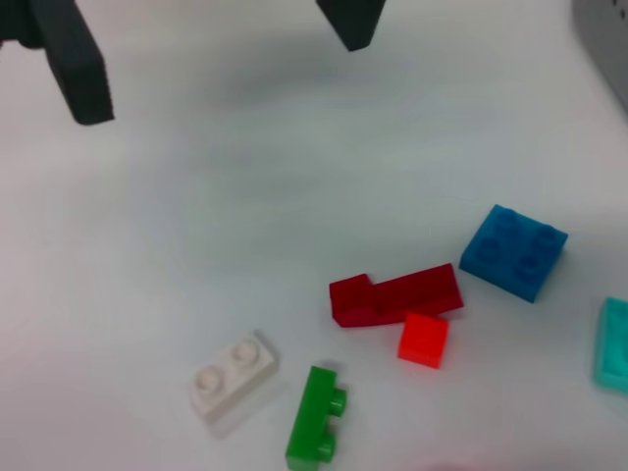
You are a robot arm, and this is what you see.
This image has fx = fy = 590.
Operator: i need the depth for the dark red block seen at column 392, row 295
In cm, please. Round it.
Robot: I'd say 23 centimeters.
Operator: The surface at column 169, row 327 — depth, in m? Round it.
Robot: It's roughly 0.24 meters from the lens.
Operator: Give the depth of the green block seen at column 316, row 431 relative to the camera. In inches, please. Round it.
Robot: About 8 inches.
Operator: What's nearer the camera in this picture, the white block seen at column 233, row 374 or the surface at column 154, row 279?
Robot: It looks like the white block seen at column 233, row 374 is nearer.
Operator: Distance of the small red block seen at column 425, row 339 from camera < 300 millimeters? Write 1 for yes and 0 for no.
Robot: 1
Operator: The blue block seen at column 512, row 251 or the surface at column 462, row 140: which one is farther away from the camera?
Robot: The more distant is the surface at column 462, row 140.
